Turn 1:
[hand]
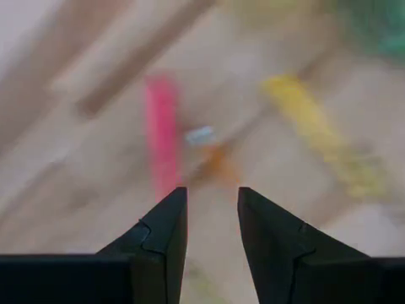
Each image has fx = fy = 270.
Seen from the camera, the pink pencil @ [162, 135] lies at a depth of 227 millimeters.
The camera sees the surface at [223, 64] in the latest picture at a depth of 231 millimeters.
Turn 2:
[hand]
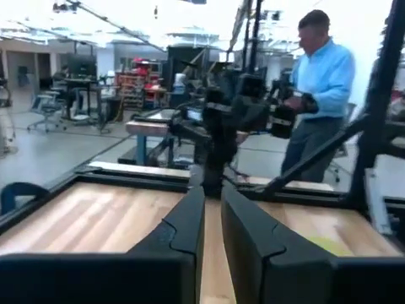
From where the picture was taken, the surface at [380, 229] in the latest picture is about 600 millimeters away.
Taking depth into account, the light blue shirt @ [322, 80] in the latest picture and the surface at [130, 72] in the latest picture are 3705 millimeters apart.
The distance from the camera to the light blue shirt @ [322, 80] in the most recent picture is 1707 millimeters.
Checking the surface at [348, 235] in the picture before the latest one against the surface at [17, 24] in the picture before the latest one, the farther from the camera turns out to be the surface at [348, 235] in the picture before the latest one.
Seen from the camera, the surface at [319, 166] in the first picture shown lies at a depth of 245 millimeters.
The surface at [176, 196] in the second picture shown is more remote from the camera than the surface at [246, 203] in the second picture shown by 604 millimeters.
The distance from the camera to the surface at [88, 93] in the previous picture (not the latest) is 222 millimeters.
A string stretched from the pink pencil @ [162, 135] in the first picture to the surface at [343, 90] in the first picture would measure 161 millimeters.
